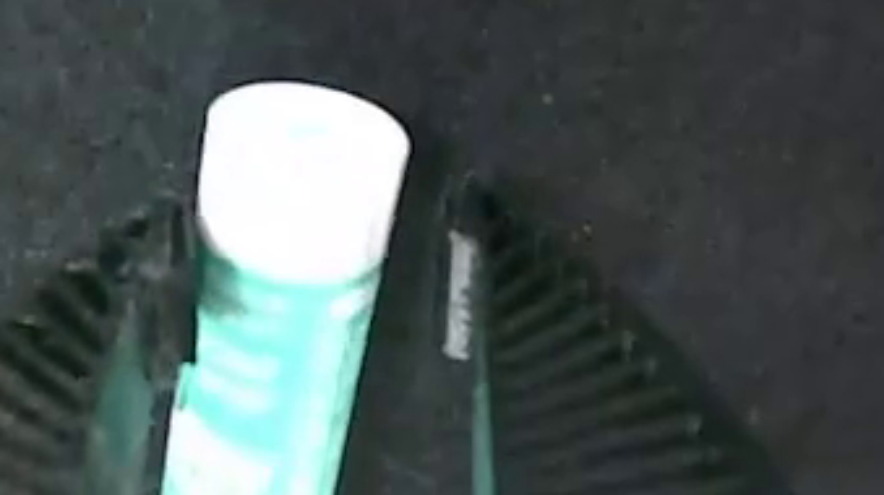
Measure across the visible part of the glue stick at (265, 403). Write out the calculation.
Actual size ≈ 1.9 cm
Endpoints: (176, 392), (349, 415)
Apparent size = √((349 − 176)² + (415 − 392)²) = 175 px
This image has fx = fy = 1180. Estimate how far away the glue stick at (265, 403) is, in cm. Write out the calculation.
Depth = focal length × actual size ÷ apparent size = 1180 × 1.9 ÷ 175 = 12.8 cm
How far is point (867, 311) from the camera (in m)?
0.132
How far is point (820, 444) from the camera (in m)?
0.140
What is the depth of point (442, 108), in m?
0.123
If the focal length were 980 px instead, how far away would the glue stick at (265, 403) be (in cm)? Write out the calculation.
Depth = focal length × actual size ÷ apparent size = 980 × 1.9 ÷ 175 = 10.6 cm
